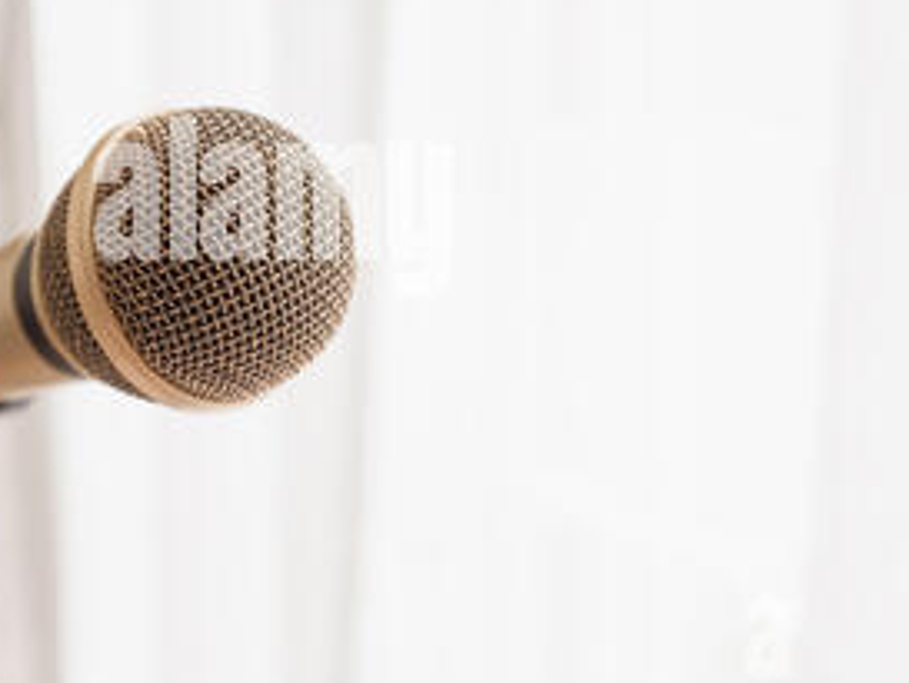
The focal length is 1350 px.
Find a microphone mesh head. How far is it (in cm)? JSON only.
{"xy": [214, 258], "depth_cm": 24.7}
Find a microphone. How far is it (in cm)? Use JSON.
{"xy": [111, 288], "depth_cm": 24.9}
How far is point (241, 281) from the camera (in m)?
0.250
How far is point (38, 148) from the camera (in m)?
0.481
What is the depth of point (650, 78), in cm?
47.0
